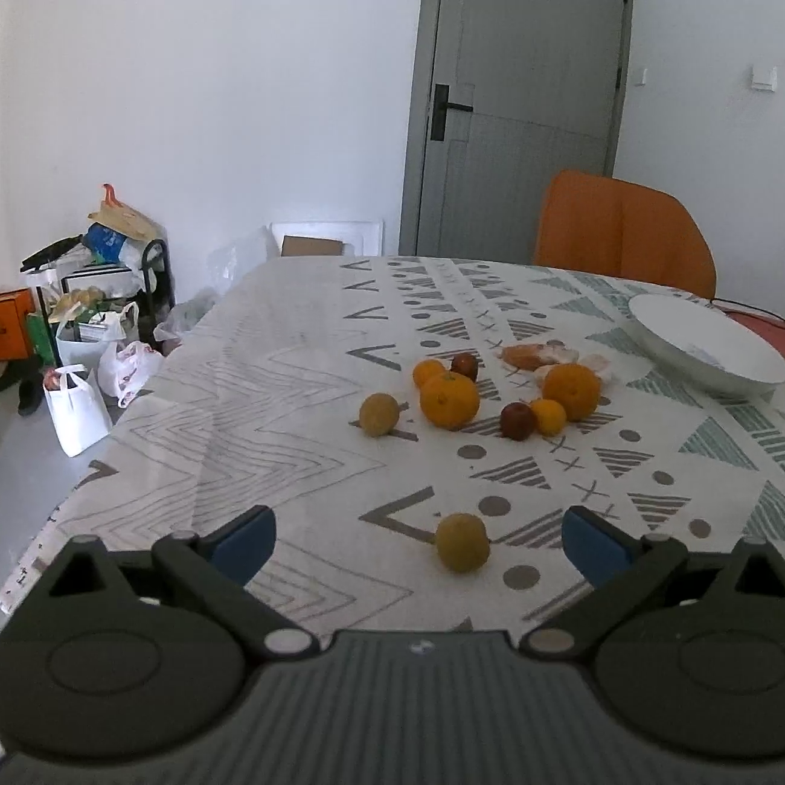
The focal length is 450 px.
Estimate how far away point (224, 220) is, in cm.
163.3
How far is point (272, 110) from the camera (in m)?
1.414
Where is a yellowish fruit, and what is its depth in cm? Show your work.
Position in the image: (380, 410)
Edge pixels: (379, 393), (379, 436)
Apparent size = 436 - 393 = 43 px
True size ≈ 2.8 cm
Depth = focal length × true size / apparent size = 450 × 2.8 / 43 = 29.3 cm
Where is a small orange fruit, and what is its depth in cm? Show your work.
Position in the image: (450, 396)
Edge pixels: (422, 411), (476, 390)
Apparent size = √((476 - 422)² + (411 - 390)²) = 58 px
True size ≈ 3.9 cm
Depth = focal length × true size / apparent size = 450 × 3.9 / 58 = 30.3 cm
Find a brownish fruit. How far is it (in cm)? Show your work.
Position in the image: (517, 421)
Edge pixels: (518, 402), (518, 441)
Apparent size = 441 - 402 = 39 px
True size ≈ 2.6 cm
Depth = focal length × true size / apparent size = 450 × 2.6 / 39 = 30.0 cm
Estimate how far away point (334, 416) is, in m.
0.302
